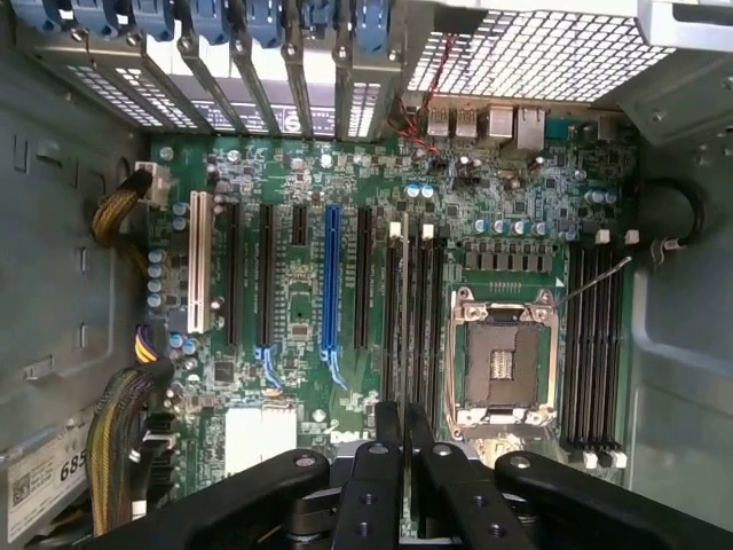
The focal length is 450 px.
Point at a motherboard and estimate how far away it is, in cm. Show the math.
Position in the image: (329, 280)
Opposite edges: (148, 317), (629, 297)
Size in pixels = sqrt((629 - 148)^2 + (317 - 297)^2) = 481 px
True size ≈ 31.9 cm
Distance from the camera = focal length * true size / size in pixels = 450 * 31.9 / 481 = 29.8 cm
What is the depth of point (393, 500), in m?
0.09
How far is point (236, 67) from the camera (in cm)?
18.9
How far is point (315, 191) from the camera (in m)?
0.29
